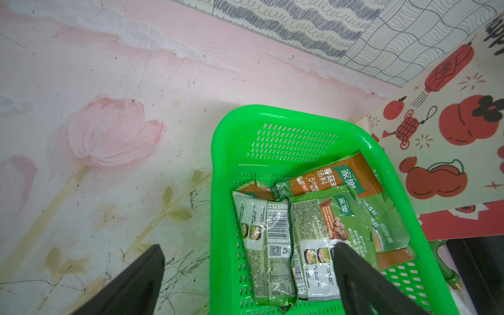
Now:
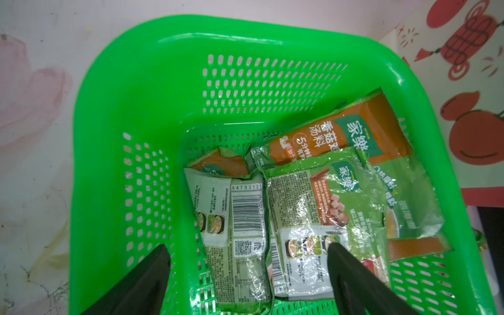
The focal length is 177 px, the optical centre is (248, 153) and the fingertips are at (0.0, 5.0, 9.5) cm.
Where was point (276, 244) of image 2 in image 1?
[297, 253]
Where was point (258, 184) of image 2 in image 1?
[285, 205]
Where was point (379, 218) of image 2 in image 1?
[368, 235]
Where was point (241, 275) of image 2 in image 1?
[273, 272]
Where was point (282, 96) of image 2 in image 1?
[298, 150]
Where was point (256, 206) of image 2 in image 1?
[284, 221]
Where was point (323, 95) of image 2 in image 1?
[324, 152]
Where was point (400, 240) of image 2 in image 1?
[384, 252]
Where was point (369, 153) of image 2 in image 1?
[357, 190]
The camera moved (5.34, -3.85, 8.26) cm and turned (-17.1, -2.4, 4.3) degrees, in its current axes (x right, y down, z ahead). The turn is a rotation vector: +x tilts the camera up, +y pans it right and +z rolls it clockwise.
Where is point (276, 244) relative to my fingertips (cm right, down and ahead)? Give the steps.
Same point in image 1: (297, 253)
Lens distortion: small
Without the rotation = (297, 253) rotated by (17.1, 2.4, -4.3) degrees = (304, 189)
Disparity in y = 189 − 244 = -55 px
Pixels from centre = 189 − 153 = 36 px
Depth = (focal length × move down − pixels from centre × move ahead) ÷ disparity = (177 × (-3.85) − 36 × 8.26) ÷ (-55) = (-681.45 − 297.36) ÷ (-55) = -978.81 ÷ (-55) = 17.8 cm
Right of the camera ≈ 2.8 cm
Down from the camera ≈ 8.6 cm
Offset = (right, down, depth) − fingertips = (2.8, 8.6, 17.8) − (0.0, 5.0, 9.5) = (2.8, 3.6, 8.3) cm
Between the fingers? no
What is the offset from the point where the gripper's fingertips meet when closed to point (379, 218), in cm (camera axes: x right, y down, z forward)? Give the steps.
Same point in image 1: (368, 235)
Lens distortion: small
Without the rotation = (368, 235) rotated by (17.1, 2.4, -4.3) degrees = (373, 170)
Disparity in y = 170 − 218 = -48 px
Pixels from centre = 170 − 153 = 17 px
Depth = (focal length × move down − pixels from centre × move ahead) ÷ disparity = (177 × (-3.85) − 17 × 8.26) ÷ (-48) = (-681.45 − 140.42) ÷ (-48) = -821.87 ÷ (-48) = 17.1 cm
Right of the camera ≈ 12.7 cm
Down from the camera ≈ 5.9 cm
Offset = (right, down, depth) − fingertips = (12.7, 5.9, 17.1) − (0.0, 5.0, 9.5) = (12.7, 0.9, 7.6) cm
Between the fingers? no
